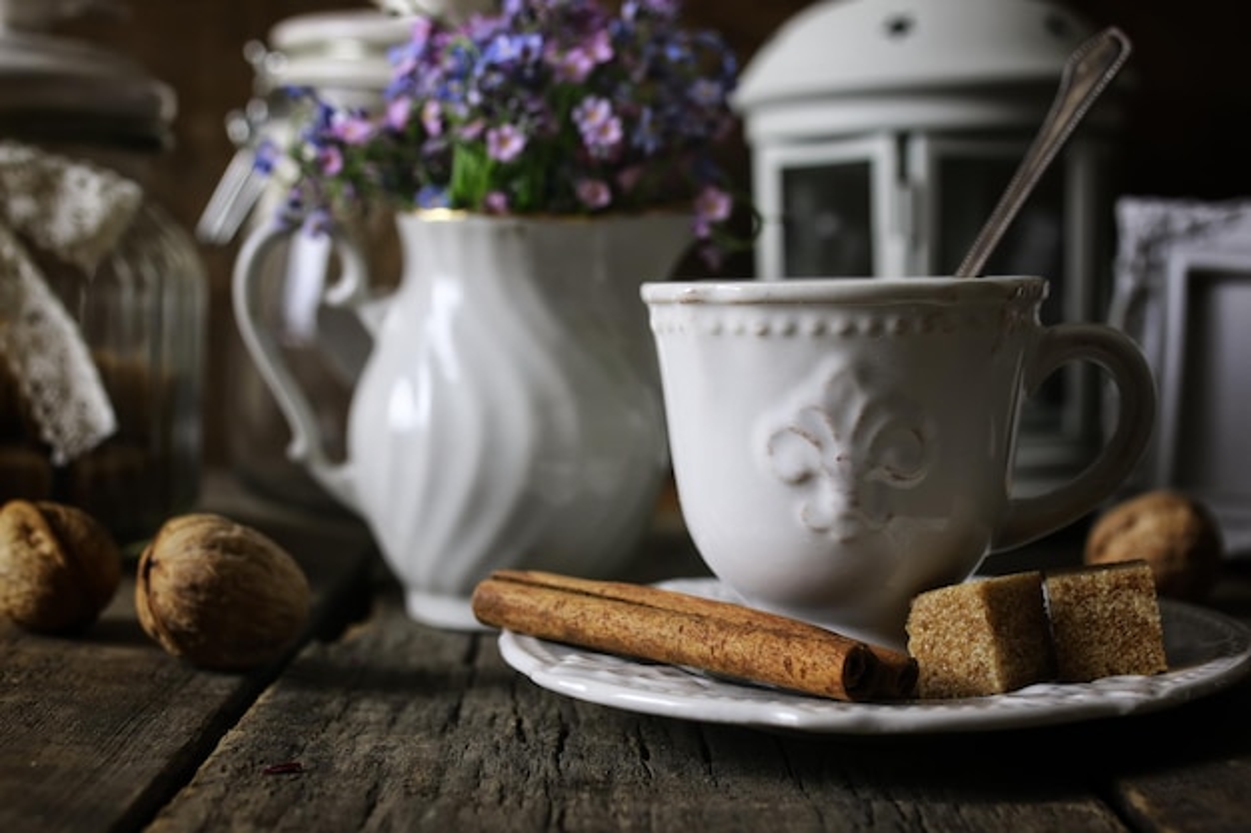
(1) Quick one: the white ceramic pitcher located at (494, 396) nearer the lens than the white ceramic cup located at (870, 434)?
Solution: No
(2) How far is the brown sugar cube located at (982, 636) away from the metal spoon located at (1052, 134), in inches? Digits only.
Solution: 5.3
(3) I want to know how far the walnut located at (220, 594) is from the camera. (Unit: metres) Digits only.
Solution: 0.541
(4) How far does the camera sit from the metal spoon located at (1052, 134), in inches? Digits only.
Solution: 22.1
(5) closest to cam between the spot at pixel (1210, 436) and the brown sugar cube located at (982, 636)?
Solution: brown sugar cube located at (982, 636)
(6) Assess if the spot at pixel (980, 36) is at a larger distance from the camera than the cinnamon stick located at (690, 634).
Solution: Yes
